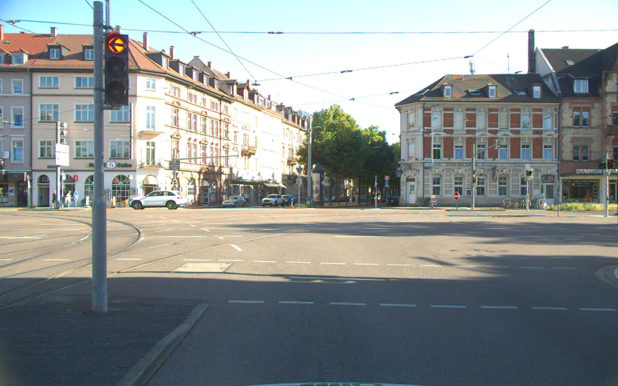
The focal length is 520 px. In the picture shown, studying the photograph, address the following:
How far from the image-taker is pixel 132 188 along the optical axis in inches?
2249

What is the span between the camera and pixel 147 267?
967 cm

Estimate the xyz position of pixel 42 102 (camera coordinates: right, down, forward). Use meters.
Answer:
(-29.80, -9.17, 56.99)

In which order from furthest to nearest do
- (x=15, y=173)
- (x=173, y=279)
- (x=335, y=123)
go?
(x=335, y=123) > (x=15, y=173) > (x=173, y=279)

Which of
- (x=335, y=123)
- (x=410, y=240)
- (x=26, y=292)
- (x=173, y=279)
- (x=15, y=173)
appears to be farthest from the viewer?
(x=335, y=123)

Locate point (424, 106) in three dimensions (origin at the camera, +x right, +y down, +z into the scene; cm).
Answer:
(1223, -888, 5783)

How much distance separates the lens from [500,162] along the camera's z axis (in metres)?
57.9

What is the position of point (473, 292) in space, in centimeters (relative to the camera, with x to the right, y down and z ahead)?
(246, 150, 799)

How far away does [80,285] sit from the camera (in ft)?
25.6

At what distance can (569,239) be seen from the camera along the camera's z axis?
1641 centimetres

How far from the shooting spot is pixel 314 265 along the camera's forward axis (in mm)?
10145

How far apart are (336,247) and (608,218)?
66.1 feet

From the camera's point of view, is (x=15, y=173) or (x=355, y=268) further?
(x=15, y=173)

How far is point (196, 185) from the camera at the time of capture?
66.9m

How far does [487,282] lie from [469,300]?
1624mm

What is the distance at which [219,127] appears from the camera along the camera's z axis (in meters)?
72.9

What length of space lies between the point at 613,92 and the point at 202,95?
49000 mm

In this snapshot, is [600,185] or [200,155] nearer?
[600,185]

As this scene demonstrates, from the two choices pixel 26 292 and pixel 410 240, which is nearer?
pixel 26 292

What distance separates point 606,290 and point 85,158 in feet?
188

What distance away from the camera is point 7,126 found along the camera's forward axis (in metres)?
56.9

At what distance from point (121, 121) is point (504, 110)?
1671 inches

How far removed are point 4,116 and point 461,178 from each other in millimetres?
50853
